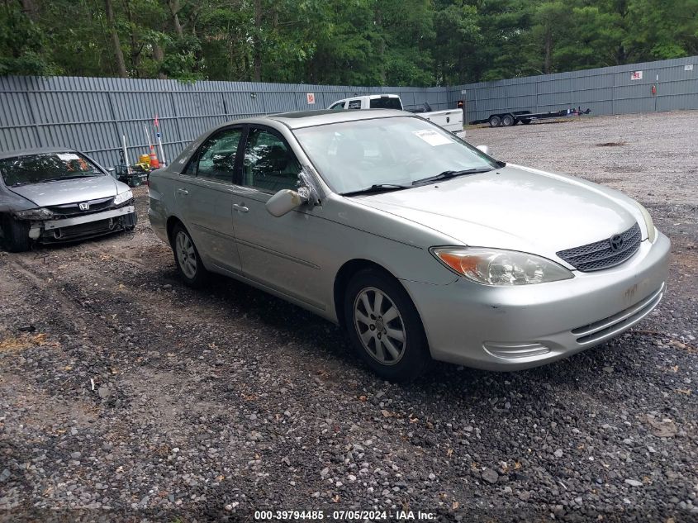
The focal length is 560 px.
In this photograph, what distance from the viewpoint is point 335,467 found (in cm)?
280

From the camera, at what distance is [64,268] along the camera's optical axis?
23.2 feet

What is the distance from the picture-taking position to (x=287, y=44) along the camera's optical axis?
25.6m

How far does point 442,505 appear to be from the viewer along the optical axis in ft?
8.20

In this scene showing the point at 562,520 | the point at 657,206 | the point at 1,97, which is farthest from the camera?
the point at 1,97

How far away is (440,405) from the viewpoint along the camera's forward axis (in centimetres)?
326

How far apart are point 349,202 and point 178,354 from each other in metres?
1.81

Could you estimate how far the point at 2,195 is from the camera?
8.01 meters

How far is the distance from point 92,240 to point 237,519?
23.3ft

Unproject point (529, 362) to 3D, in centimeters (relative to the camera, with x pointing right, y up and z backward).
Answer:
(94, -52, -294)

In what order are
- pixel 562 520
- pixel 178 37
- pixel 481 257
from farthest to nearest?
1. pixel 178 37
2. pixel 481 257
3. pixel 562 520

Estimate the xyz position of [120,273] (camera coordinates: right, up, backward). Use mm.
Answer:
(-2667, -144, -6570)

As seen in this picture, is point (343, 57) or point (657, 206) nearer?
point (657, 206)

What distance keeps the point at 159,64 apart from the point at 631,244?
2294cm

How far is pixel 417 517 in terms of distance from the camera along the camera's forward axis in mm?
2445

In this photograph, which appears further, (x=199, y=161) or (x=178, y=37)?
(x=178, y=37)

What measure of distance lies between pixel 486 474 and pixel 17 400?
2993 mm

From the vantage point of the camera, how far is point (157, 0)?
908 inches

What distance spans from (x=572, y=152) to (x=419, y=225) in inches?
511

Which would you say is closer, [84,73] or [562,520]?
[562,520]

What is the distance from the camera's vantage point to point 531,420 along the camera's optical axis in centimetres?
304

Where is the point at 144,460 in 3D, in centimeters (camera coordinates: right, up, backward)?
(-108, -105, -297)

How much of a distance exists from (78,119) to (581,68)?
37394 mm
